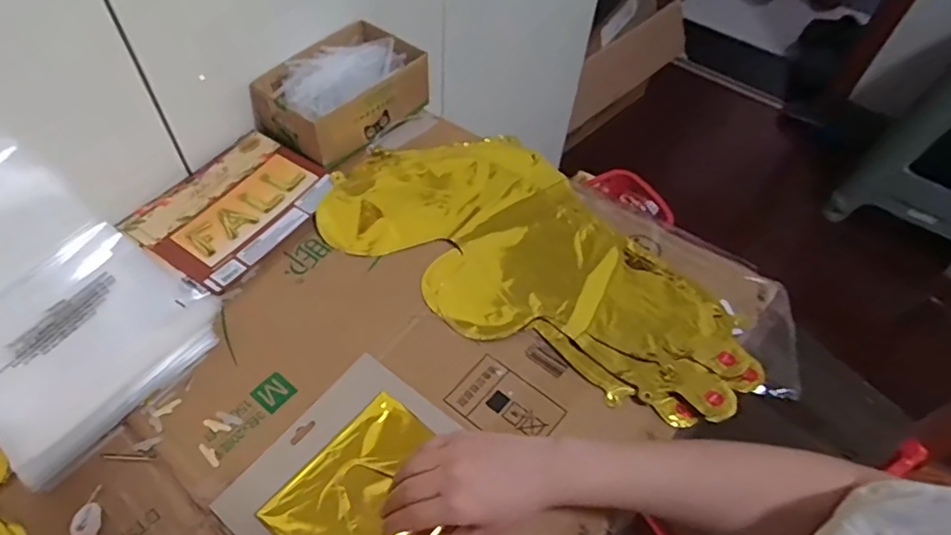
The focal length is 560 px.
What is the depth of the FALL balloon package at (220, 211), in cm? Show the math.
Endpoints: (168, 264), (298, 153)
Real span ≈ 19.6 cm
Span in the image = √((298 − 168)² + (264 − 153)²) = 171 px
Depth = focal length × real span ÷ span in the image = 560 × 19.6 ÷ 171 = 64.2 cm
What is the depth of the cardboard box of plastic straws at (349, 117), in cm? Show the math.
Endpoints: (271, 137), (413, 45)
Real span ≈ 20.9 cm
Span in the image = √((413 − 271)² + (137 − 45)²) = 169 px
Depth = focal length × real span ÷ span in the image = 560 × 20.9 ÷ 169 = 69.3 cm
